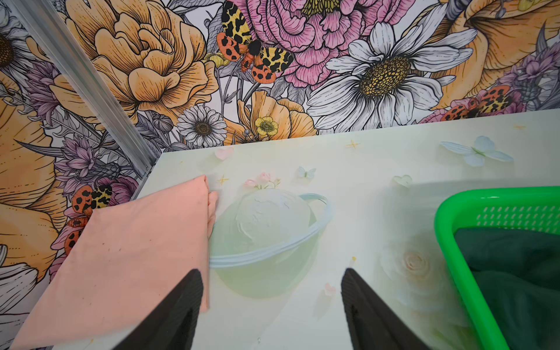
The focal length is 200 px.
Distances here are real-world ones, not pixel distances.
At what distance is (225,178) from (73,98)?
335 millimetres

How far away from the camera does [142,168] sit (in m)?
0.540

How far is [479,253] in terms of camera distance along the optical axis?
26.2cm

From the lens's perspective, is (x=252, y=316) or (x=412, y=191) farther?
(x=412, y=191)

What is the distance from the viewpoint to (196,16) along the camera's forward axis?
0.361 m

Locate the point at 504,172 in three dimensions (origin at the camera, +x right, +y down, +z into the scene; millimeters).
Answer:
(449, 7, 382)

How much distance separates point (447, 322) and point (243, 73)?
1.649 feet

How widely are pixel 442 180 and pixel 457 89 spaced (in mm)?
232

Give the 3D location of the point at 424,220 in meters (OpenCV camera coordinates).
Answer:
(0.259, 0.082, 0.337)

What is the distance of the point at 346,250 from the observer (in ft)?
1.045

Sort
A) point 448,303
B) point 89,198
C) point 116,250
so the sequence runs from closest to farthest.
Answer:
point 448,303 → point 116,250 → point 89,198

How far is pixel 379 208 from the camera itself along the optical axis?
362mm

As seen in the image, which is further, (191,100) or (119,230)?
(191,100)

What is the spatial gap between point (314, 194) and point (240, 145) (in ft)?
0.810

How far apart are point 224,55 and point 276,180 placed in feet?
0.871

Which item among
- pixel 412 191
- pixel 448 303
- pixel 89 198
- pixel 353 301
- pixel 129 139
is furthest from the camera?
pixel 129 139

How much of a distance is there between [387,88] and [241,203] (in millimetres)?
414

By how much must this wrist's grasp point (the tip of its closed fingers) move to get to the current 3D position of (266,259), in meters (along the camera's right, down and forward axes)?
(-0.013, 0.089, 0.229)

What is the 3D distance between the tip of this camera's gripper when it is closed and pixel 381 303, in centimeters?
4.6

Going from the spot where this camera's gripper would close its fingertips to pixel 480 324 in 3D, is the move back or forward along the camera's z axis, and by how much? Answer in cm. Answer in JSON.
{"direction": "forward", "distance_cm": 7.6}

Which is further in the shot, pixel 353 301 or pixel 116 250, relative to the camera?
pixel 116 250

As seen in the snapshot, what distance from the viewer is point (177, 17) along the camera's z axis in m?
0.362

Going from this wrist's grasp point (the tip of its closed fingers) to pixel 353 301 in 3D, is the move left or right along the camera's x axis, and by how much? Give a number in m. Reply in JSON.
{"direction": "right", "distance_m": 0.034}

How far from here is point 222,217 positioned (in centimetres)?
39.0

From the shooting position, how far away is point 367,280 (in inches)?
11.29

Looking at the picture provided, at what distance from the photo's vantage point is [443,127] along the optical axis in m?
0.490

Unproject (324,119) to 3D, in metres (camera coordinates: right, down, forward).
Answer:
(0.129, -0.120, 0.504)
